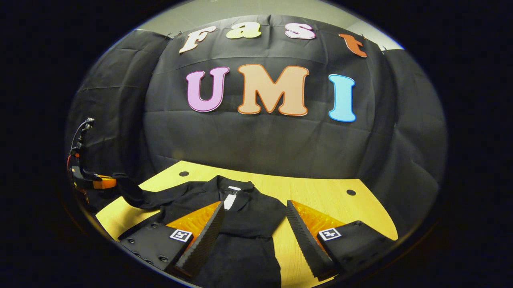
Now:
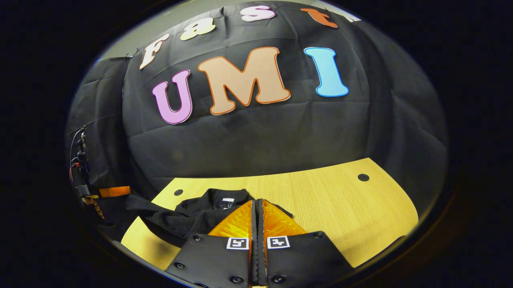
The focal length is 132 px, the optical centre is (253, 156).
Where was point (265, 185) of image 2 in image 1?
[268, 183]
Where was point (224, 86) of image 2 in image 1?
[256, 91]
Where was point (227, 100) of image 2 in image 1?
[255, 103]
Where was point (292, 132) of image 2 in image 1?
[300, 143]
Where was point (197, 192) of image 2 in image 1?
[204, 177]
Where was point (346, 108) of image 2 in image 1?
[349, 133]
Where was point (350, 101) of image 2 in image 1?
[354, 128]
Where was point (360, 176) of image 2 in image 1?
[348, 191]
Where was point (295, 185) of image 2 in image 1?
[292, 187]
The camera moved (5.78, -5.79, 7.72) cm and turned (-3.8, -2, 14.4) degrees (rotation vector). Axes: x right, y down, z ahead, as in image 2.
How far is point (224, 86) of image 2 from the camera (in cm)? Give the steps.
In image 1: (256, 91)
Lens distortion: too large to triangulate
Estimated depth ≈ 47.5 cm
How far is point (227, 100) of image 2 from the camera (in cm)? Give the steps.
In image 1: (255, 103)
Lens distortion: too large to triangulate
Estimated depth ≈ 50.9 cm
